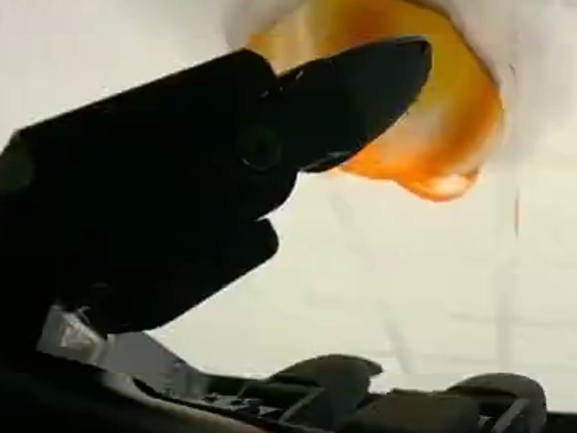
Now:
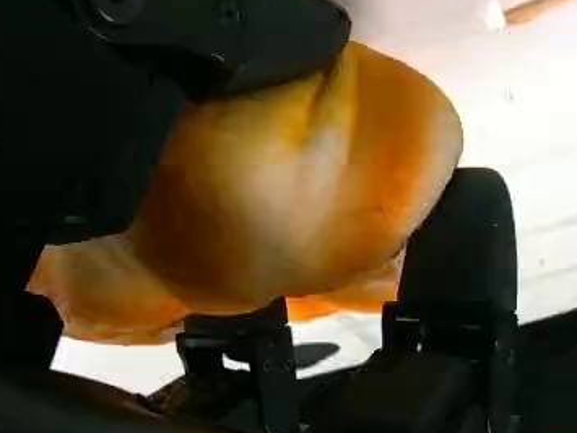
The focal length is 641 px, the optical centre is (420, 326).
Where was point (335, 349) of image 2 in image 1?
[379, 371]
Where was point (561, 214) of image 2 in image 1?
out of view
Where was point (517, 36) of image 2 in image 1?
out of view
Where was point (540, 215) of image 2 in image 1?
out of view
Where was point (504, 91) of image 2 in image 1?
out of view
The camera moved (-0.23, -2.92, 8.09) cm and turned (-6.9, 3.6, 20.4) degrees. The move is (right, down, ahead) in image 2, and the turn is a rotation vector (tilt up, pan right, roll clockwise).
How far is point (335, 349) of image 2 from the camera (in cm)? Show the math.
Match in image 1: (379, 371)
Lens distortion: small
With the camera's turn undone = (379, 371) rotated by (6.9, -3.6, -20.4) degrees = (344, 314)
Shift in y = 314 - 349 = -35 px
Pixels from centre = 314 - 326 = -12 px
Depth = (focal length * move down - pixels from centre * move ahead) / shift = (641 * (-2.92) - (-12) * 8.09) / (-35) = (-1871.72 - (-97.08)) / (-35) = -1774.64 / (-35) = 50.7 cm
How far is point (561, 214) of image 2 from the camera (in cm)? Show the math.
Match in image 1: out of view, so can't triangulate
Depth by eye ≈ 33.9 cm
